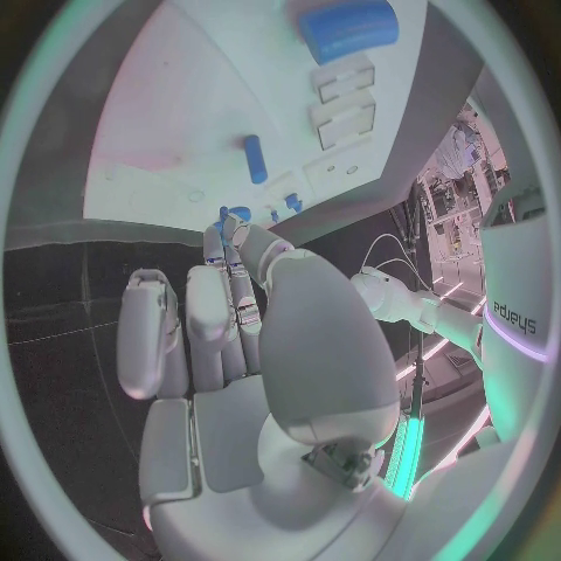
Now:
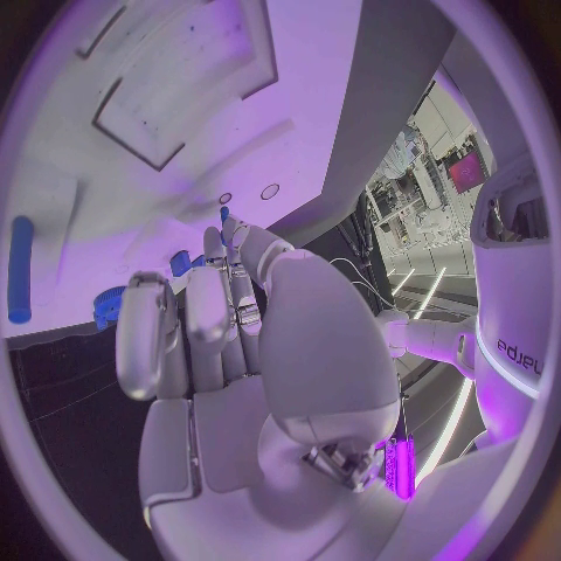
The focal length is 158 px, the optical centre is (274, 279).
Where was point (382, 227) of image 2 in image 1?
[436, 227]
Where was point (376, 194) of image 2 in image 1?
[434, 191]
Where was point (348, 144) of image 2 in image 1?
[400, 148]
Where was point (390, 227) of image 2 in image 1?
[444, 229]
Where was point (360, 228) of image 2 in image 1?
[410, 216]
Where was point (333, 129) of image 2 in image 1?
[390, 140]
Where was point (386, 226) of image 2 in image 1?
[440, 227]
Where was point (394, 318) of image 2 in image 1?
[428, 297]
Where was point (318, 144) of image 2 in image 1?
[381, 147]
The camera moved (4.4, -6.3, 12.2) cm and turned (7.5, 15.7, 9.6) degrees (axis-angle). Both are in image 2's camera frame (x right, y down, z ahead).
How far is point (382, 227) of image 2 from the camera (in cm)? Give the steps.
Same point in image 1: (436, 227)
Lens distortion: too large to triangulate
Depth by eye ≈ 292.2 cm
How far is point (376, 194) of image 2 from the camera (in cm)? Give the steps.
Same point in image 1: (434, 191)
Lens distortion: too large to triangulate
Depth by eye ≈ 284.4 cm
